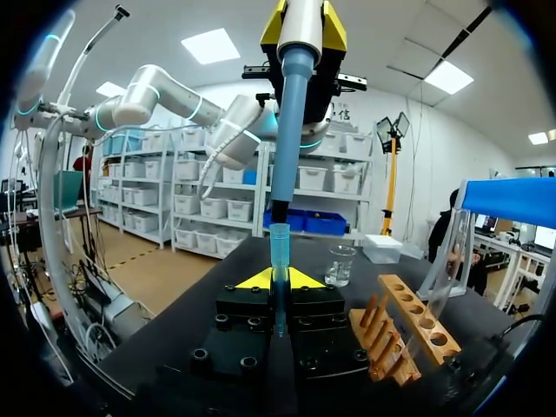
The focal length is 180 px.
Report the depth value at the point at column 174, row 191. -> about 2061 mm
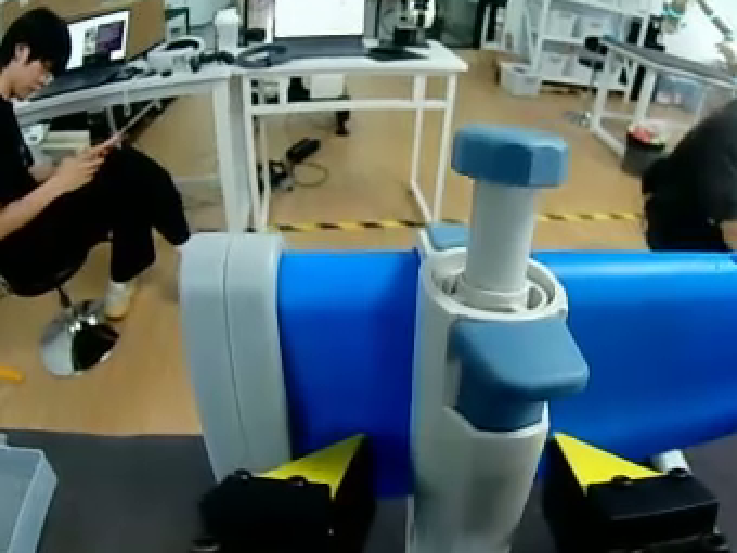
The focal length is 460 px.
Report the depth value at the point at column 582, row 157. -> about 2696 mm
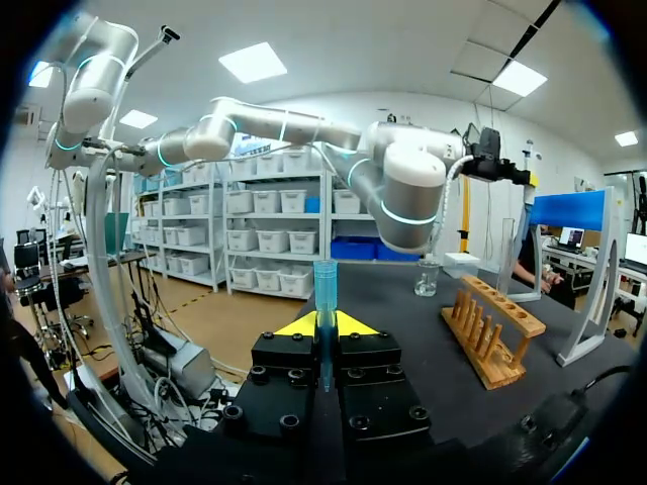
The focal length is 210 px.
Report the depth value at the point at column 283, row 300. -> about 2248 mm
